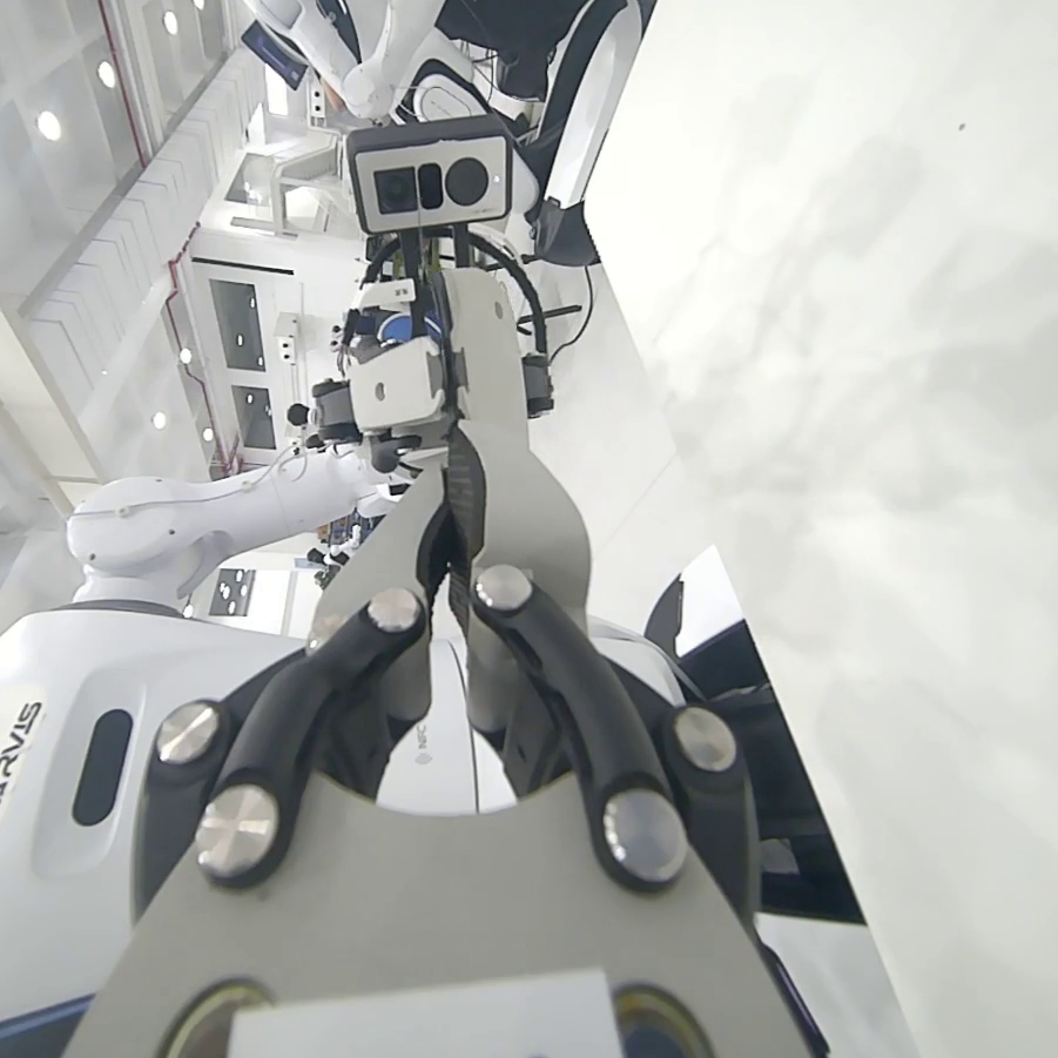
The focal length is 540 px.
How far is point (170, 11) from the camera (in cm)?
483.0
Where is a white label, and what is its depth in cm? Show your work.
Pixel: (531, 1046)
Edges: (229, 1043), (619, 1043)
Span in pixels = 619 - 229 = 390 px
Actual span ≈ 3.3 cm
Depth = focal length * actual span / span in pixels = 540 * 3.3 / 390 = 4.6 cm
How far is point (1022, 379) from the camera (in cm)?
16.7
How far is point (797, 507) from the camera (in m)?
0.25
